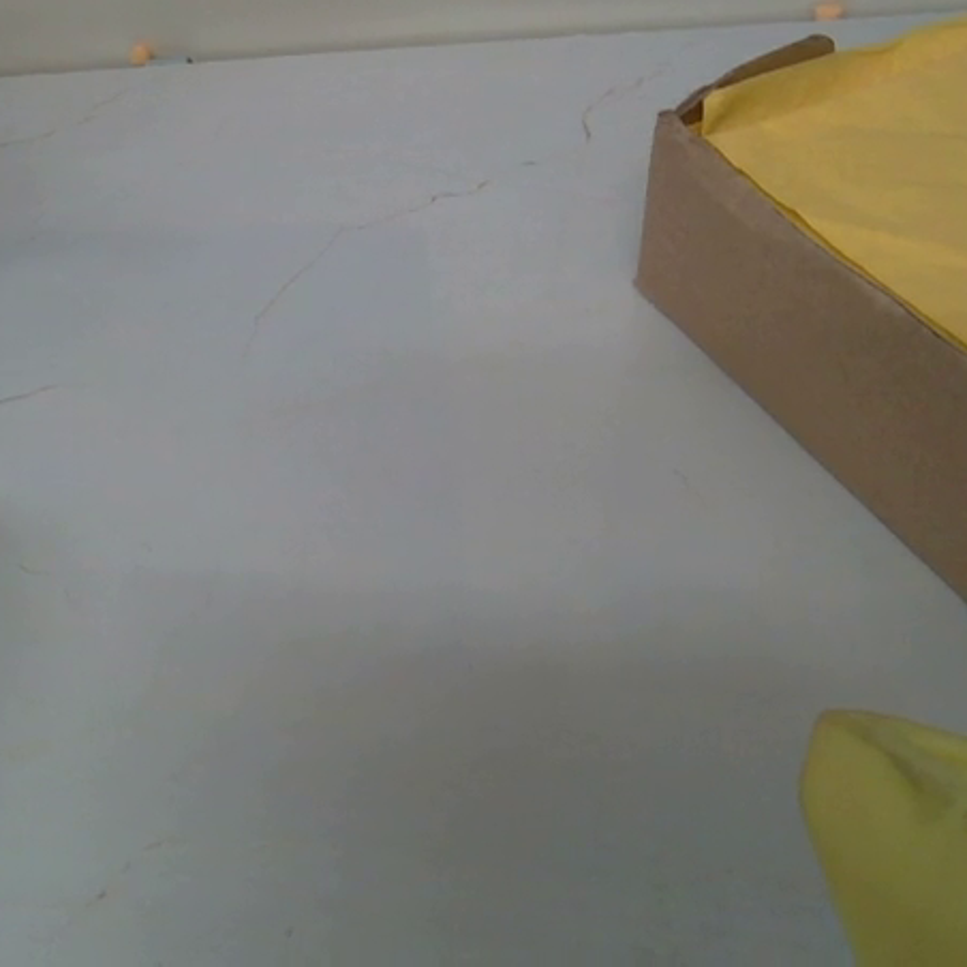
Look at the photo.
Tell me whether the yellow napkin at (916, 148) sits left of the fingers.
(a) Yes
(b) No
b
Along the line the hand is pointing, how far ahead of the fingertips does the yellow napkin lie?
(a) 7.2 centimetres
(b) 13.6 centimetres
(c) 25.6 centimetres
b
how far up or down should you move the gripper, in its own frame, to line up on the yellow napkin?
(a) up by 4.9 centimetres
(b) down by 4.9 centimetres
a
